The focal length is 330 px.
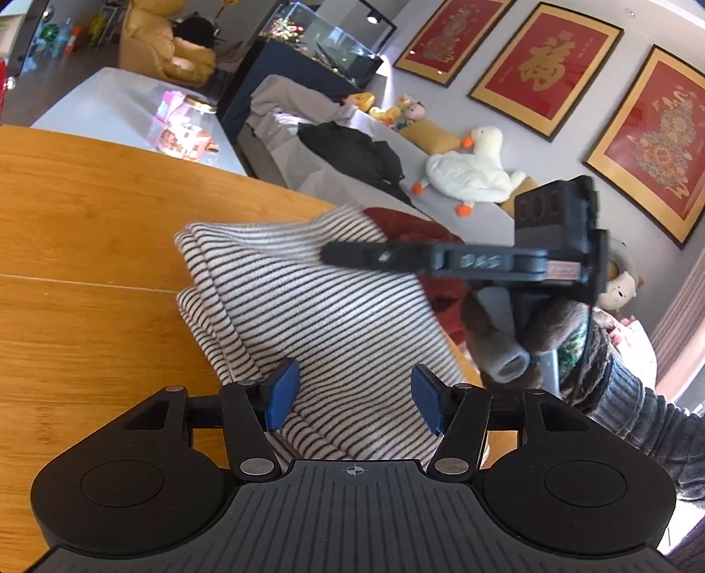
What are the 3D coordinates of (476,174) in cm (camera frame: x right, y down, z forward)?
(62.4, -59.7, 151.8)

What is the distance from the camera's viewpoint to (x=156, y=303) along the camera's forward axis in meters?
0.196

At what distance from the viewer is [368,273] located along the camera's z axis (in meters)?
0.181

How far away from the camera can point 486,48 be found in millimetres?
1707

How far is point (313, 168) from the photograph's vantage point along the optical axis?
4.540 ft

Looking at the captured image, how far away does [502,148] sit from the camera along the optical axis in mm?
1645

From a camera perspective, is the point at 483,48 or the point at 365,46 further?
the point at 365,46

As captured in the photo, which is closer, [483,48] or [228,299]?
[228,299]

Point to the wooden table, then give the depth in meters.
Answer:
(88,247), 0.186 meters

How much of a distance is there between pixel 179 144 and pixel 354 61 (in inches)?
96.89

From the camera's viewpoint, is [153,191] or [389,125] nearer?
[153,191]

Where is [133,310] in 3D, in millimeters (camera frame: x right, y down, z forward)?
(-142, 12, 179)

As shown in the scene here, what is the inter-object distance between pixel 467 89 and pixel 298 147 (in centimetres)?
126.3

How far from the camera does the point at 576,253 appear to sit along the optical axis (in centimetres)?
18.6

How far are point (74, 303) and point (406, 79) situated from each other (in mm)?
2734

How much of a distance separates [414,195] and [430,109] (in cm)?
85.2

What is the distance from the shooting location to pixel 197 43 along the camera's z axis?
2.480 metres

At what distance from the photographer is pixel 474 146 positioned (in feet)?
5.595
